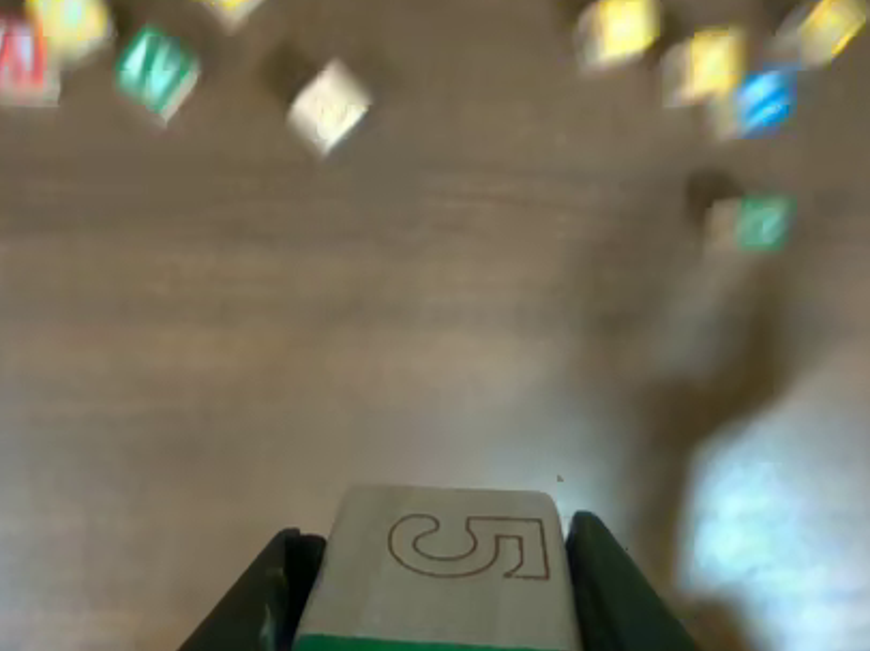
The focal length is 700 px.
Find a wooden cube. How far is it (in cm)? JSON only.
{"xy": [442, 615], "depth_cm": 7.2}
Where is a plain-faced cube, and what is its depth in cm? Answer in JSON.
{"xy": [331, 103], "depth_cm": 37.5}
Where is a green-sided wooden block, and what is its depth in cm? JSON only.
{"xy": [159, 69], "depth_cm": 35.8}
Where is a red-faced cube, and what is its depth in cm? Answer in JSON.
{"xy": [18, 73], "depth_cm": 34.5}
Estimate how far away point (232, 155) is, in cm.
39.8
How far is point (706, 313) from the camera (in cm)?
46.7
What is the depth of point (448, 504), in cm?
9.0
